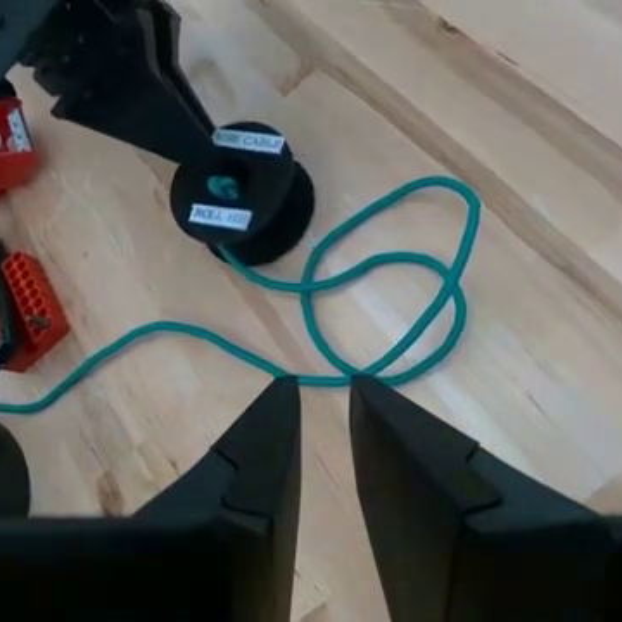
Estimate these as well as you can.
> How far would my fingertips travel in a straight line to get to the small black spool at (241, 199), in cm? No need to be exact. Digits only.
17
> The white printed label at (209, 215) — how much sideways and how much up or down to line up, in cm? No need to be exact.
4 to the left / 0 up
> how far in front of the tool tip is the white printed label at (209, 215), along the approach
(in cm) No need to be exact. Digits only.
17
